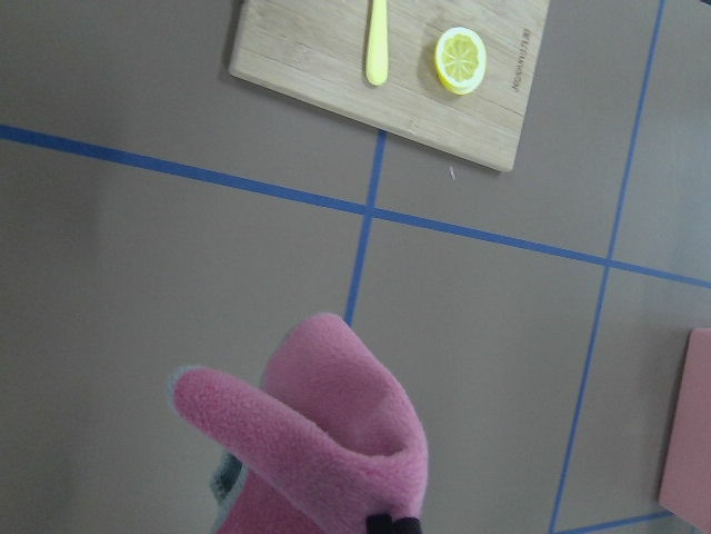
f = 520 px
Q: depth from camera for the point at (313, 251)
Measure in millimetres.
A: Roughly 494 millimetres.
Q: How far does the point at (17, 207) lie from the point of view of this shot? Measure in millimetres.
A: Close to 376 millimetres.
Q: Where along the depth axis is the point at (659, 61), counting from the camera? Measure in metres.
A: 0.715 metres, roughly.
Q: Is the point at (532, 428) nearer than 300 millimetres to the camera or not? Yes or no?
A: no
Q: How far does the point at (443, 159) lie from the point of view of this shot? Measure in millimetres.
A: Maybe 556 millimetres.
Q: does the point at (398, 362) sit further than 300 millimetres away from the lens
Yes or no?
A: yes
